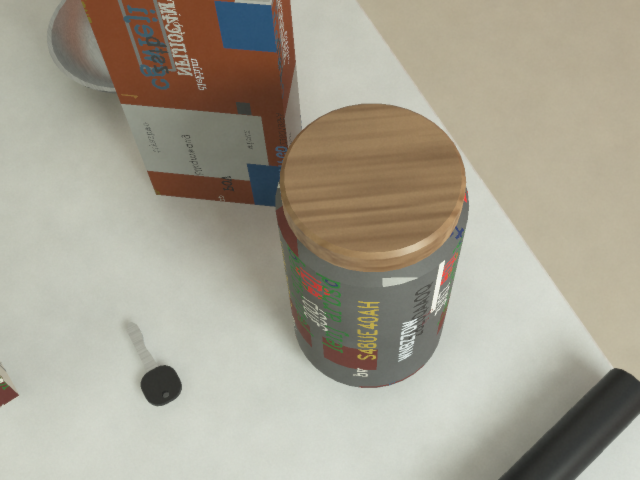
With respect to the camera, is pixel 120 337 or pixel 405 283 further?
pixel 120 337

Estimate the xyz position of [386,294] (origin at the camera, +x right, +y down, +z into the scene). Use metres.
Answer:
(0.027, 0.022, 0.346)

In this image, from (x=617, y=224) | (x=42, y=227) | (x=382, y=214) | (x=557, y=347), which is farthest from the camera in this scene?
(x=617, y=224)

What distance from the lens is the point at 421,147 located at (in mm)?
348

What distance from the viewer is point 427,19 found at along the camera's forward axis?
5.490ft

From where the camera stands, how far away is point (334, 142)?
351 mm

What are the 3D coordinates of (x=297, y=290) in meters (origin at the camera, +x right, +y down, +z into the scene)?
(-0.010, 0.023, 0.382)

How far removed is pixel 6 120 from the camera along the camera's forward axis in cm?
55.0

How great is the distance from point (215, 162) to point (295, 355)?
117 millimetres

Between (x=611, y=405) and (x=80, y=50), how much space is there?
399 millimetres

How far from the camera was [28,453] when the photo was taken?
1.452 feet

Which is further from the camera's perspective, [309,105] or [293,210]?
[309,105]

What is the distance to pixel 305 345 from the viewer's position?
1.442ft

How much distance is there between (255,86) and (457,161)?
11.9 centimetres

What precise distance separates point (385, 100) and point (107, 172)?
7.22 inches

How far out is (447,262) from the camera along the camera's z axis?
13.82 inches

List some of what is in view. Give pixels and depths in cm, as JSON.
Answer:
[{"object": "key", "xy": [155, 373], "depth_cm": 45.8}]

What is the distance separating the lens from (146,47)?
1.303 feet
